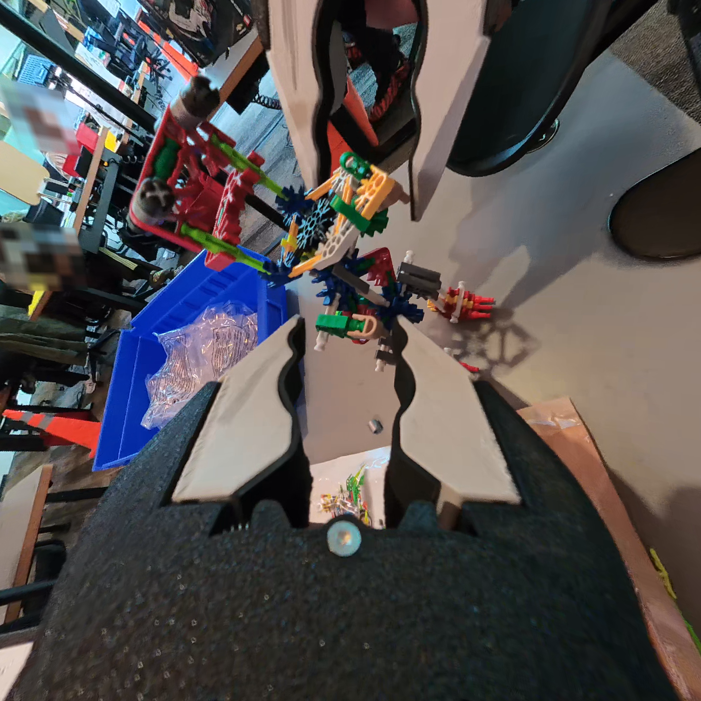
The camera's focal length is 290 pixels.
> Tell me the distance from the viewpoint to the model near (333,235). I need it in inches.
4.4 in
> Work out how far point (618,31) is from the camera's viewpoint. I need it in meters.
0.174 m
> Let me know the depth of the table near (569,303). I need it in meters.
0.198 m
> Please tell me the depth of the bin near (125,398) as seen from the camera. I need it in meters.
0.439 m
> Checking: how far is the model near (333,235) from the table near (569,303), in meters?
0.177 m
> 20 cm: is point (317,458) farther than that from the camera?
Yes
